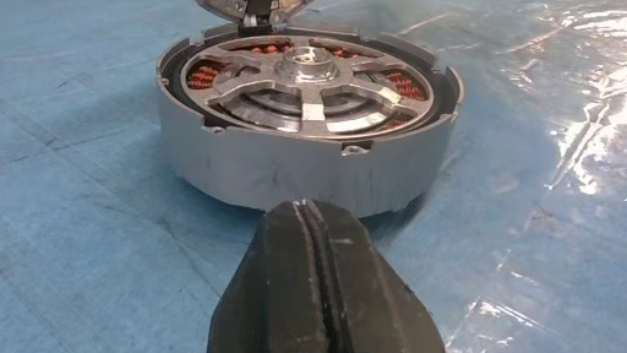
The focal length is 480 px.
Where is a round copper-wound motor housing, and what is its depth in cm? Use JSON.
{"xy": [332, 115], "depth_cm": 12.7}
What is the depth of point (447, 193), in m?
0.162
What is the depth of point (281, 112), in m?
0.129
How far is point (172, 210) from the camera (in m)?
0.146
